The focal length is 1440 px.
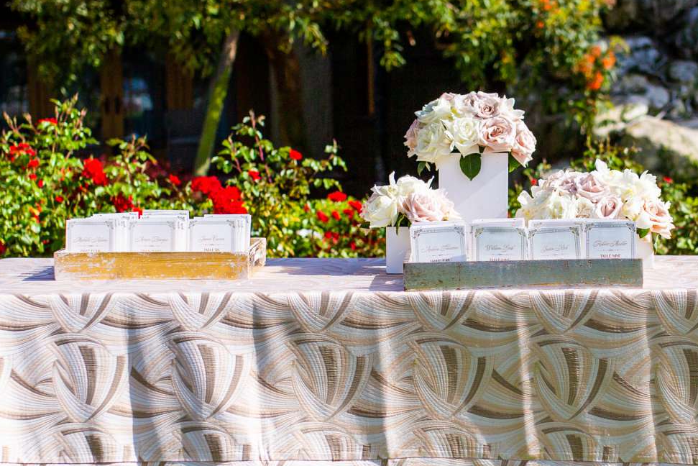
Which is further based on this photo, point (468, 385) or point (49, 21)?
point (49, 21)

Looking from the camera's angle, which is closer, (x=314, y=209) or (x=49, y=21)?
(x=314, y=209)

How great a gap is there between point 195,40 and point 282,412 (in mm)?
8745

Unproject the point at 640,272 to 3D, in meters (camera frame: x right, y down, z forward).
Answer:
(0.72, 0.10, 3.52)

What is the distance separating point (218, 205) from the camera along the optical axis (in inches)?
221

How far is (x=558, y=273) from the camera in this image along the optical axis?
354cm

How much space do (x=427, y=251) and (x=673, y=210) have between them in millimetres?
2770

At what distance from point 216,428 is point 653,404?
3.56 ft

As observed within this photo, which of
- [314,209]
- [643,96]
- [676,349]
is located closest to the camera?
[676,349]

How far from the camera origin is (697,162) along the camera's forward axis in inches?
407

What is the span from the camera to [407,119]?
13974 mm

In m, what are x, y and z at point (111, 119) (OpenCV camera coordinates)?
(-2.70, -1.30, 16.78)

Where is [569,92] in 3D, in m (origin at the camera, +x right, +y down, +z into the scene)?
(1.77, -1.13, 11.45)

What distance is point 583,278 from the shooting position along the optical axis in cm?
354

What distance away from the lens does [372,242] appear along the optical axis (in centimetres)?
648

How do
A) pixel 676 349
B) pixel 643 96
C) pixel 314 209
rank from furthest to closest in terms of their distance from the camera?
pixel 643 96
pixel 314 209
pixel 676 349

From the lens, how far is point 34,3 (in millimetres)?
12203

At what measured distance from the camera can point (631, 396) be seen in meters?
3.52

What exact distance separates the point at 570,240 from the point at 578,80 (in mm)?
8041

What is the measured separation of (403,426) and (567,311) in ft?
1.64

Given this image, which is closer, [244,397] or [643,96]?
[244,397]

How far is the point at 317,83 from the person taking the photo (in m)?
16.0

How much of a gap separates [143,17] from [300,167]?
15.6ft
